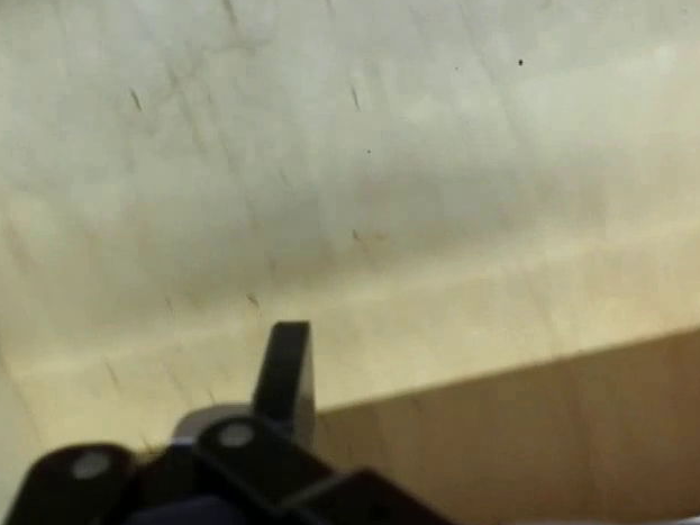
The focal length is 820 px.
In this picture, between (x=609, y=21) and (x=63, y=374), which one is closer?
(x=609, y=21)

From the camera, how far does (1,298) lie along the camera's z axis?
0.318 meters

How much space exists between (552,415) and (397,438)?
0.068 meters

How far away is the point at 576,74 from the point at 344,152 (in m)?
0.086

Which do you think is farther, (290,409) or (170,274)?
(170,274)

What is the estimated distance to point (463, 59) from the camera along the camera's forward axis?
0.921 ft

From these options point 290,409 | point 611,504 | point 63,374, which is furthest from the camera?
point 611,504

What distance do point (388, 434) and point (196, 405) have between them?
8.2cm

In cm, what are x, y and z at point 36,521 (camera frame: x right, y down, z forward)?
(-3.6, 3.0, 9.7)

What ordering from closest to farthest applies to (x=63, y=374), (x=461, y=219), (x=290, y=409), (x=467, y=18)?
(x=290, y=409)
(x=467, y=18)
(x=461, y=219)
(x=63, y=374)

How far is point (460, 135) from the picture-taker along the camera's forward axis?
0.963 ft

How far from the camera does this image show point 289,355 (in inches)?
5.62

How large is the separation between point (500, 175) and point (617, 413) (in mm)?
126

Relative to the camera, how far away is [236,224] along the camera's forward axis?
306mm

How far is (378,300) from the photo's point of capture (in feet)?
1.065

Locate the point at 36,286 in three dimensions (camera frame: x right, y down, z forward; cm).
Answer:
(-11.9, 0.9, 31.6)

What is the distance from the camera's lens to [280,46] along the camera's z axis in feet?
0.907

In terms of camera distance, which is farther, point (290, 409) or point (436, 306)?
point (436, 306)

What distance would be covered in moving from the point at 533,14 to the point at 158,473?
0.215m

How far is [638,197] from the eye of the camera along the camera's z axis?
0.308m

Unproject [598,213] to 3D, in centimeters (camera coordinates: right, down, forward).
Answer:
(9.5, -1.9, 31.0)

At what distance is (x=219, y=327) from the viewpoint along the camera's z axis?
0.327 meters

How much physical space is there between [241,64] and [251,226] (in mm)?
61
